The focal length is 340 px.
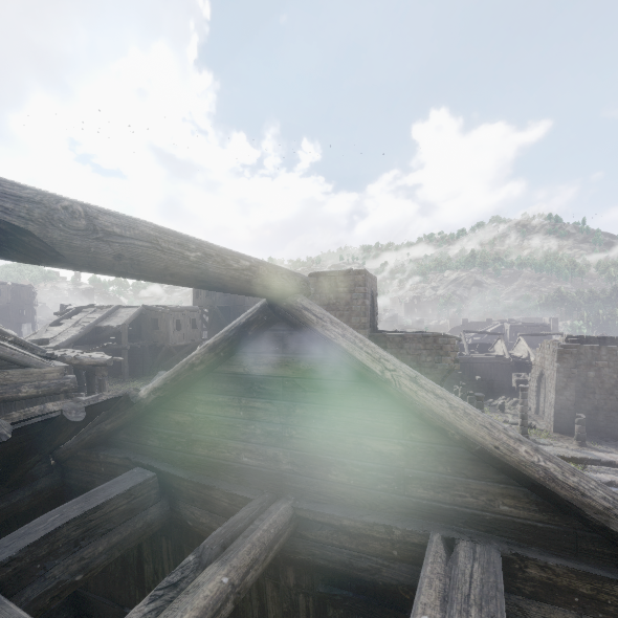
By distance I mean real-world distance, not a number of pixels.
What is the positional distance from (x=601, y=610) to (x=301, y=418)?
10.3ft

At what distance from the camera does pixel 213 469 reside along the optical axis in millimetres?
4645

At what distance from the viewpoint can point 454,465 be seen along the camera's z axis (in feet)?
11.4

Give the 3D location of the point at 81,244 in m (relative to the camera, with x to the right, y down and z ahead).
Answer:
(-1.39, -0.39, 2.02)

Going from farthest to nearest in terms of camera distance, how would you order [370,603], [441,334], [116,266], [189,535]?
1. [441,334]
2. [189,535]
3. [370,603]
4. [116,266]

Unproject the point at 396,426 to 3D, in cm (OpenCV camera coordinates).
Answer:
(97, 132, 372)

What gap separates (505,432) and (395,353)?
2105 cm

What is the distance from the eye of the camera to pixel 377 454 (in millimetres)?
3779

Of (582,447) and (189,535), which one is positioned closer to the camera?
(189,535)

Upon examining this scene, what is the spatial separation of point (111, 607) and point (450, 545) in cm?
618

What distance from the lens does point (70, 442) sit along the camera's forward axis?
5571 mm

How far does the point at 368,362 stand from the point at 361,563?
2198mm

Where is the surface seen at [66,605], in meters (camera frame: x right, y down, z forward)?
(-4.45, 5.46, 5.95)

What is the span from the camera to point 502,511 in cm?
328

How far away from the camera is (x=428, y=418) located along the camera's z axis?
11.3 feet

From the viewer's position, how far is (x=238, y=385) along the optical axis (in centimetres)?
457

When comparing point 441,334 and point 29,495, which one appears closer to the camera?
point 29,495

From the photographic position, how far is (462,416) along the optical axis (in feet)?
11.0

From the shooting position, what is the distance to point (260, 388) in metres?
4.42

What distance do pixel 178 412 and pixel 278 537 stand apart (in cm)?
232

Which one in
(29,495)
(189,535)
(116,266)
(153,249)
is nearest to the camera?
(116,266)

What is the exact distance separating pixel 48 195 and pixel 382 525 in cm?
410
